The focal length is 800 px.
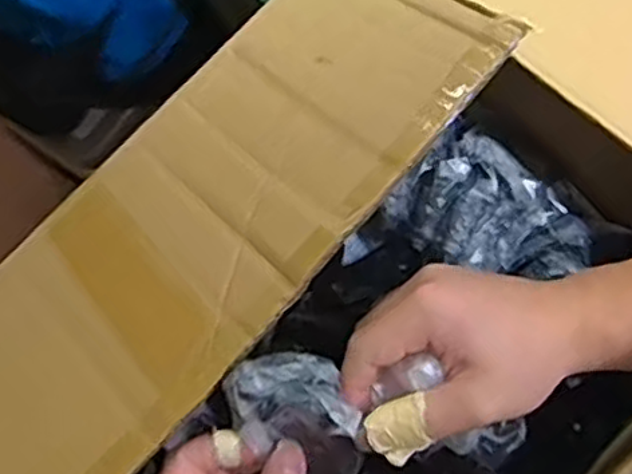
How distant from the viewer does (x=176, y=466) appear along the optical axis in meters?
0.413

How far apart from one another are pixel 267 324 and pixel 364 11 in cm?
19.5

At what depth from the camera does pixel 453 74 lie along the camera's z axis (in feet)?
1.362

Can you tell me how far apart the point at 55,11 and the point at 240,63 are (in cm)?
43.9

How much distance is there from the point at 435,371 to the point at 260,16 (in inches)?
10.19

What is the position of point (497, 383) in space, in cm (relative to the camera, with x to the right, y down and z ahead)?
(8.7, 7.0, 37.8)

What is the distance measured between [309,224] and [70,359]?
14.9 cm

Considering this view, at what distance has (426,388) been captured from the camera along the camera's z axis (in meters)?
0.389

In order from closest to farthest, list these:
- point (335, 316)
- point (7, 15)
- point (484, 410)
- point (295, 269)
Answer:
point (484, 410), point (295, 269), point (335, 316), point (7, 15)

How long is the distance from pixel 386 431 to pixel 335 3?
0.841ft

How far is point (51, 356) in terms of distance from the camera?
0.459 m

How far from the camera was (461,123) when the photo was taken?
58.0 centimetres

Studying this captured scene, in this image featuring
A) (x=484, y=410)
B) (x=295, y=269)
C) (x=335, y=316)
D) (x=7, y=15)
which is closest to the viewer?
(x=484, y=410)

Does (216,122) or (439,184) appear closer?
(216,122)

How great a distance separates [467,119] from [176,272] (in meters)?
0.250

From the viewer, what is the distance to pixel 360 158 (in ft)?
1.407

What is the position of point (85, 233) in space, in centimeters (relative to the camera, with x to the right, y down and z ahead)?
(-13.2, -0.2, 48.9)

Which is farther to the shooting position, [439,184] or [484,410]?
[439,184]

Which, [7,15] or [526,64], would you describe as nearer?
[526,64]

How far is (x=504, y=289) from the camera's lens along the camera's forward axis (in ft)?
1.291

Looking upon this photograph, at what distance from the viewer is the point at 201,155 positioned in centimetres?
48.2

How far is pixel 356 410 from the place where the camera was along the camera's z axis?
39.3 centimetres

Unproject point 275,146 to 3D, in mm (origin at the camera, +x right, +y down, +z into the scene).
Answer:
(-22, -52, 461)
